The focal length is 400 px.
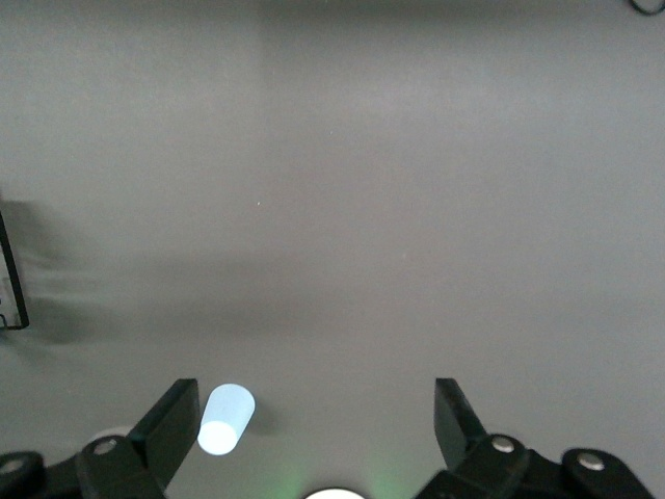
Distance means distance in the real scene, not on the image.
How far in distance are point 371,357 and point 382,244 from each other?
0.602ft

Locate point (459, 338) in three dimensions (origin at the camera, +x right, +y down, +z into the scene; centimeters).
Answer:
(19.5, 13.6, 62.7)

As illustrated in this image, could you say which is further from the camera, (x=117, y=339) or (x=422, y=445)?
(x=422, y=445)

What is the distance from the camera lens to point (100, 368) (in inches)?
25.27

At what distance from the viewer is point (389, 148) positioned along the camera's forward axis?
55.1cm

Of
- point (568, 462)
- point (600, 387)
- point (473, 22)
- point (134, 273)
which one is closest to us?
point (568, 462)

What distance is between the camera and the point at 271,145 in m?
0.550

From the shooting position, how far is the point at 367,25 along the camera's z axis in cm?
51.0

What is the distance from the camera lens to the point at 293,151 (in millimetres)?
552

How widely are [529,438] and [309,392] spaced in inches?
15.10

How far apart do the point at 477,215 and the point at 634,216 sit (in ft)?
0.751

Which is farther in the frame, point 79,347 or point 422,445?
point 422,445

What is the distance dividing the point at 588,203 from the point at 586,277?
113 mm

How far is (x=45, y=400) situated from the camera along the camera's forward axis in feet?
2.157

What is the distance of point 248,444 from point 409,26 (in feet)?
2.243

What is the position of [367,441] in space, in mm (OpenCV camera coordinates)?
(54, 322, 678)

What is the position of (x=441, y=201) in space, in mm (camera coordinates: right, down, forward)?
(150, -71, 570)

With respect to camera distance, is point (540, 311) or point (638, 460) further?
point (638, 460)

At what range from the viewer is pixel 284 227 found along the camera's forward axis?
0.580 metres

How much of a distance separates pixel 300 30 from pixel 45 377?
66.2 cm

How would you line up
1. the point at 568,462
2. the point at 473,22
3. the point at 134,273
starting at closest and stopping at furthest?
the point at 568,462
the point at 473,22
the point at 134,273

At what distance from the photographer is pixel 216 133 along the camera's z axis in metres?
0.546

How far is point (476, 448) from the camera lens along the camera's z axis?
0.355 feet
